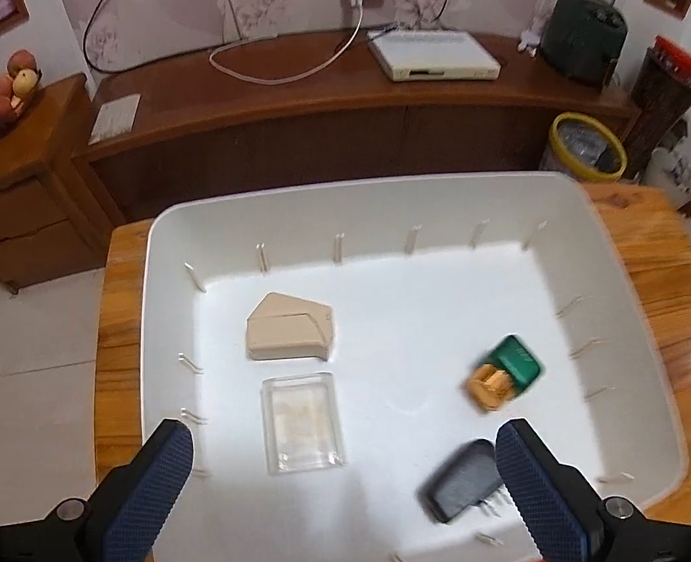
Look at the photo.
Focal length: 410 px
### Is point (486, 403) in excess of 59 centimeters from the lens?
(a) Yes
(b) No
b

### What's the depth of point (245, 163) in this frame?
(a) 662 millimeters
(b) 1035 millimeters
b

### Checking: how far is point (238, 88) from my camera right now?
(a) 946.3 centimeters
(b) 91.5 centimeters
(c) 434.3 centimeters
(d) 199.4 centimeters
b

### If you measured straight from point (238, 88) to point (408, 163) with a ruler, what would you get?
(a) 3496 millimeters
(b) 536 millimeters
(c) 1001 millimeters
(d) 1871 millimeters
b

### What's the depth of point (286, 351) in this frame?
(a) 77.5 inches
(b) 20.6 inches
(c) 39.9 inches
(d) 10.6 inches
d

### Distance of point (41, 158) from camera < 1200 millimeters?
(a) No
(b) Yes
b

